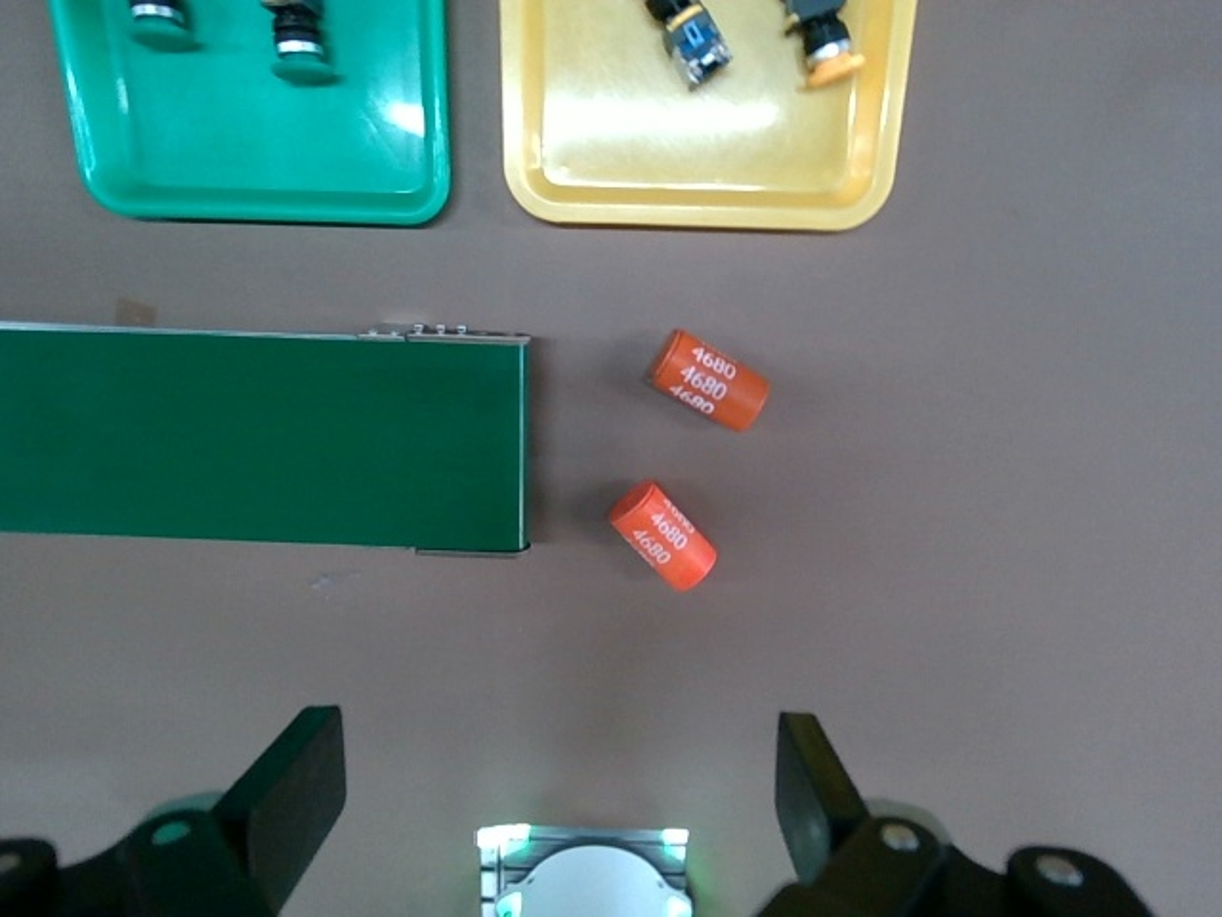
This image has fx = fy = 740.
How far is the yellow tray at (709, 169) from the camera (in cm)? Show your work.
True size ≈ 26.7 cm
Edges: (503, 116), (902, 116)
Size in pixels = 902 - 503 = 399 px
Depth = focal length × true size / size in pixels = 740 × 26.7 / 399 = 49.5 cm
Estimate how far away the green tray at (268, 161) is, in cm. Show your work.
True size ≈ 25.4 cm
Edges: (69, 113), (447, 113)
Size in pixels = 447 - 69 = 378 px
Depth = focal length × true size / size in pixels = 740 × 25.4 / 378 = 49.7 cm
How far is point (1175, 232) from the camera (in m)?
0.534
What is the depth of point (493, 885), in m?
0.724
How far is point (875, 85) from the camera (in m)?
0.495
